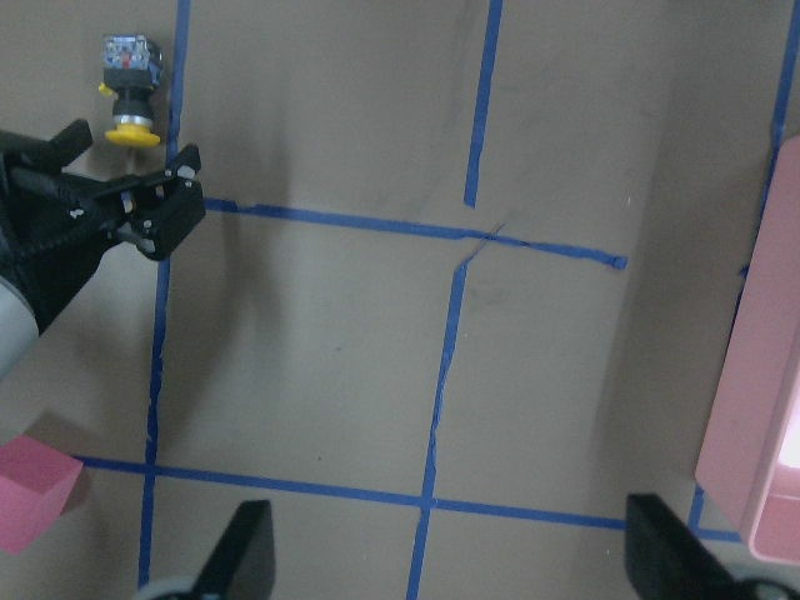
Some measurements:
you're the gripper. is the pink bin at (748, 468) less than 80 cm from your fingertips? Yes
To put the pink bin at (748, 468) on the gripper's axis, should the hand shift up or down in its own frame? down
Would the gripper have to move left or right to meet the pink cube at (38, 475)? left
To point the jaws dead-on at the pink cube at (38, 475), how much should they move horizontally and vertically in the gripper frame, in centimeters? 31.0 to the left, 11.9 down
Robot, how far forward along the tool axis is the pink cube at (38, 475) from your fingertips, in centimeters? 29.9
